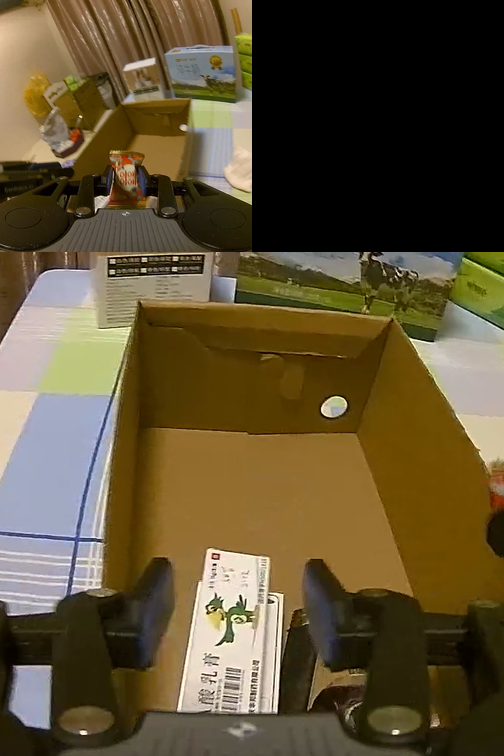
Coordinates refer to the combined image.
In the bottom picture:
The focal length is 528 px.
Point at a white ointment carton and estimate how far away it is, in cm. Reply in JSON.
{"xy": [232, 643], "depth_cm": 26.6}
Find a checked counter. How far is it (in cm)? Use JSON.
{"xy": [30, 446], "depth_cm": 43.7}
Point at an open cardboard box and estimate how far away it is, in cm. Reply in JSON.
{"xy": [425, 432], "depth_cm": 36.4}
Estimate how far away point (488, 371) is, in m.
0.630
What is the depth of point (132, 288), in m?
0.562
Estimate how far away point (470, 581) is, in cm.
29.3
